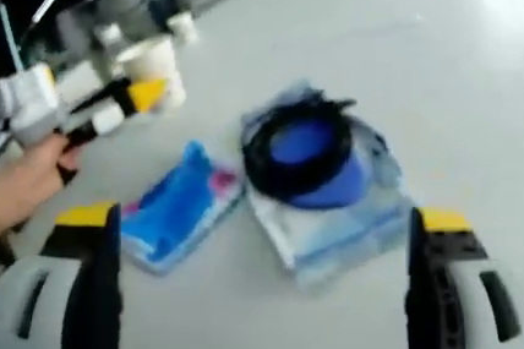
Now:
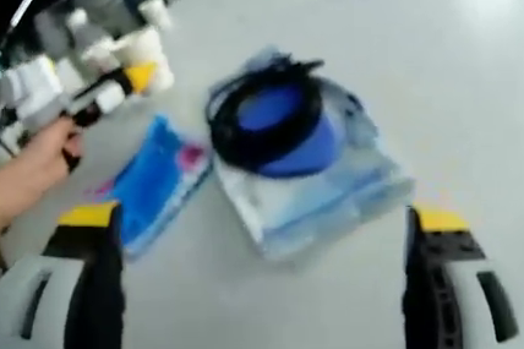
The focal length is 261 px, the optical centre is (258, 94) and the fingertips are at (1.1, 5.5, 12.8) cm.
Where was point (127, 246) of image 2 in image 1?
[154, 262]
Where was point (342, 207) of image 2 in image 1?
[365, 240]
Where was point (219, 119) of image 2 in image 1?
[252, 149]
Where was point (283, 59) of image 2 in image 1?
[315, 95]
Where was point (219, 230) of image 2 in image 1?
[250, 253]
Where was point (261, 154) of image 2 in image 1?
[292, 186]
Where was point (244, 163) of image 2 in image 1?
[275, 193]
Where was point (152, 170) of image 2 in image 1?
[184, 192]
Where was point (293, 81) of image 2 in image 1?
[324, 117]
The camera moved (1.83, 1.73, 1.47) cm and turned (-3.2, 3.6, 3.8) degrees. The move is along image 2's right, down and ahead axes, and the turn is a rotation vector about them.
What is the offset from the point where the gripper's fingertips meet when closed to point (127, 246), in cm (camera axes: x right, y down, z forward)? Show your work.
Same point in image 1: (154, 262)
Lens distortion: too large to triangulate
Depth by eye ≈ 17.6 cm
Right of the camera ≈ -11.3 cm
Down from the camera ≈ 13.1 cm
Offset = (right, down, depth) − fingertips = (-11.3, 13.1, 17.6) − (1.1, 5.5, 12.8) = (-12.4, 7.6, 4.8) cm
Would closing now pinch that exact spot? no
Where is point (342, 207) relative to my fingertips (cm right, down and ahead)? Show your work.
Same point in image 1: (365, 240)
Lens distortion: too large to triangulate
Depth by eye ≈ 13.9 cm
Right of the camera ≈ 4.9 cm
Down from the camera ≈ 6.7 cm
Offset = (right, down, depth) − fingertips = (4.9, 6.7, 13.9) − (1.1, 5.5, 12.8) = (3.8, 1.2, 1.1) cm
Would closing now pinch that exact spot? maybe
